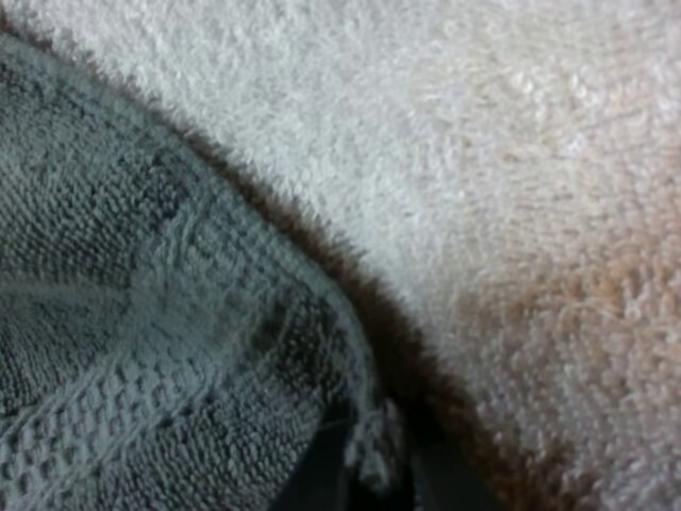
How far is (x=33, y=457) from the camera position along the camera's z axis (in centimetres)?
15.3

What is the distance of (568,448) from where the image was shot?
4.30 inches

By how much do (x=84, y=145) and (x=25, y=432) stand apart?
0.069m

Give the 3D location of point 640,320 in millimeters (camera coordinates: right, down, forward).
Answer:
(45, 8, 100)

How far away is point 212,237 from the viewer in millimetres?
135

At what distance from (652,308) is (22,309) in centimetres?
13.7

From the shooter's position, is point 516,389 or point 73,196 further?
point 73,196

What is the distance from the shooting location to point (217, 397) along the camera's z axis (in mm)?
135

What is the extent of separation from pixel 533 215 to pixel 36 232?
11.2cm

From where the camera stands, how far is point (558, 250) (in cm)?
10.3

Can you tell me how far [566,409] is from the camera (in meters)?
0.108

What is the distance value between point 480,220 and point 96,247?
8.8cm

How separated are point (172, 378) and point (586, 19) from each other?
0.105 meters

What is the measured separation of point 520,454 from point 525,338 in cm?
2.1

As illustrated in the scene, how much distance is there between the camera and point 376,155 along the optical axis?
4.55 inches

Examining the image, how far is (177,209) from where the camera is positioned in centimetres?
13.9

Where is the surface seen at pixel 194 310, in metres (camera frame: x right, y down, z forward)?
(-0.033, 0.010, 0.138)

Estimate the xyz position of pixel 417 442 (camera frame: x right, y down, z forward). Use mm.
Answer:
(10, 25, 90)

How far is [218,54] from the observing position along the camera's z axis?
128mm

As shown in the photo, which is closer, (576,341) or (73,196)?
(576,341)

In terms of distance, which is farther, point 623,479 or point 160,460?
point 160,460
